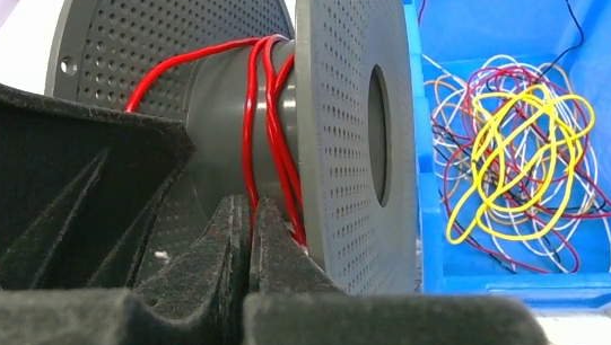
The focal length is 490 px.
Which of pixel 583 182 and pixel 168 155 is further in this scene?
pixel 583 182

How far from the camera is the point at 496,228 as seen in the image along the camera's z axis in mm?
378

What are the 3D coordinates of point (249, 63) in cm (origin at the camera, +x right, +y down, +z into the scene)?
(-1.9, -3.7, 16.5)

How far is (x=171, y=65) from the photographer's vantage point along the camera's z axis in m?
0.15

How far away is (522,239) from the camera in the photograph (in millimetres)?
372

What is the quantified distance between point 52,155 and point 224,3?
9.8 centimetres

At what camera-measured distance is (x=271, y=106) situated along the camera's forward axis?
0.15 meters

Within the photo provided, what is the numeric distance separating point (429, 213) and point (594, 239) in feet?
0.53

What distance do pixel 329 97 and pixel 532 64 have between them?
1.252 ft

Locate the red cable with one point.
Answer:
[249,133]

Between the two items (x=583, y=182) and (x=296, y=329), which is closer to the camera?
(x=296, y=329)

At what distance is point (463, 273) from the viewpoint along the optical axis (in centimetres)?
36.7

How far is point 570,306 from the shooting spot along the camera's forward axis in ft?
1.08

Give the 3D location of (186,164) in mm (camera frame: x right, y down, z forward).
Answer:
(-38, -3, 155)

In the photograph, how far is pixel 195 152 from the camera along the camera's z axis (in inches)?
6.34

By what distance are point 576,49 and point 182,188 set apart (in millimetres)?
365

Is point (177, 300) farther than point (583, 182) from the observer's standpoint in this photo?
No

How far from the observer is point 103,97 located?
0.437ft
